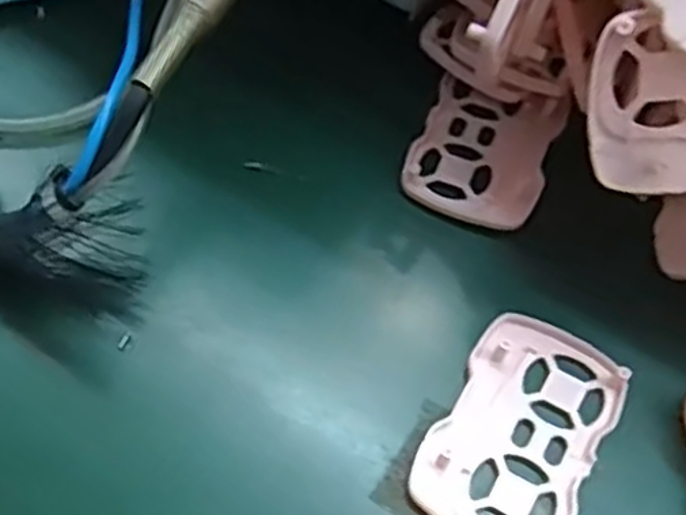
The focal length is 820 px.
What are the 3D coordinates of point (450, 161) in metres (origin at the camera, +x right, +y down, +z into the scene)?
(0.043, -0.038, 0.357)

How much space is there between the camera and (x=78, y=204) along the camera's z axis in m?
0.285

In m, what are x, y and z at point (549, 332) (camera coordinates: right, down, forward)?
(0.077, 0.029, 0.318)

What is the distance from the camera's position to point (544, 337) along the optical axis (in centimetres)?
31.6

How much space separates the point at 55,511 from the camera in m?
0.259

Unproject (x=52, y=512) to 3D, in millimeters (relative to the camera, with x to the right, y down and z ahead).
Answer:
(-97, 85, 259)

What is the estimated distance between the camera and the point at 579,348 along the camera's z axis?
0.316 meters

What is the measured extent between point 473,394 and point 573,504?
0.166 ft

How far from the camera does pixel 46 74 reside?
39.0 cm

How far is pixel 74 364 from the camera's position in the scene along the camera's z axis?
29.7 cm

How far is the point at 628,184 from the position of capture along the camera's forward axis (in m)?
0.281

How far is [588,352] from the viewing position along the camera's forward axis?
314 mm

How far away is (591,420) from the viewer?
300 millimetres
